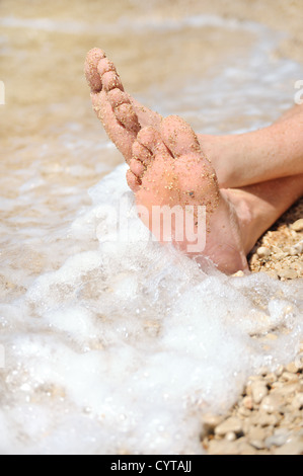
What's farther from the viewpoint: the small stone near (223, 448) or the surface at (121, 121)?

surface at (121, 121)

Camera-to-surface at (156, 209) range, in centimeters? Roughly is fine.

116

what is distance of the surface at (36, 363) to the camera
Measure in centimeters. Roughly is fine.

104

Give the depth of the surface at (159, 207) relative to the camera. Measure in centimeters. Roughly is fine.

116

